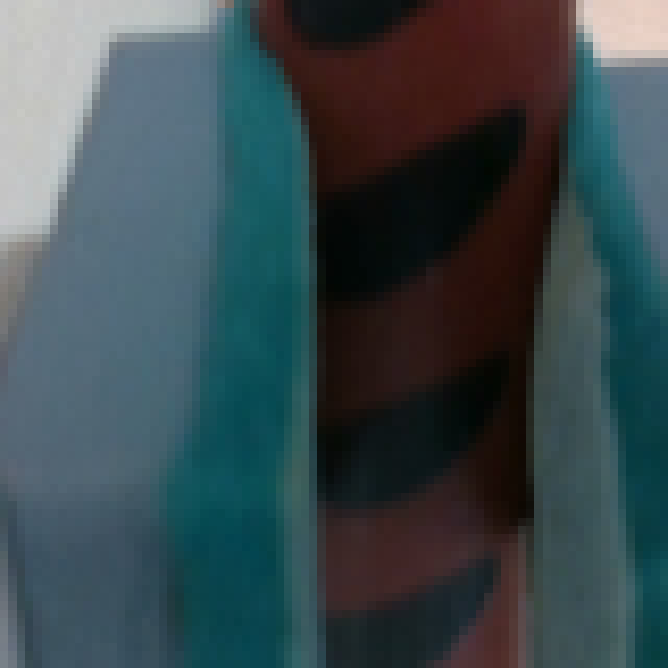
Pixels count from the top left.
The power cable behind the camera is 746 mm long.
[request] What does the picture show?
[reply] A blurry close-up of a reddish-brown, rod-like object with slanted black stripes between teal-edged grey parts.
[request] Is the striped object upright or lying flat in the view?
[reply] Upright in the view
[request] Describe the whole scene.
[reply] A reddish-brown object with black slanted markings runs down the middle of a blurry close-up. Teal strips flank it on both sides, with a blue-grey block on the left and more grey on the right. The background at the top corners is pale.
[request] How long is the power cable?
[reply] 746 mm
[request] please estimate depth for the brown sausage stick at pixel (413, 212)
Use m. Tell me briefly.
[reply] It's about 0.074 m away.
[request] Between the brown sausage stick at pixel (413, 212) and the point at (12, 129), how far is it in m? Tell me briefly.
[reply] Roughly 0.157 m.
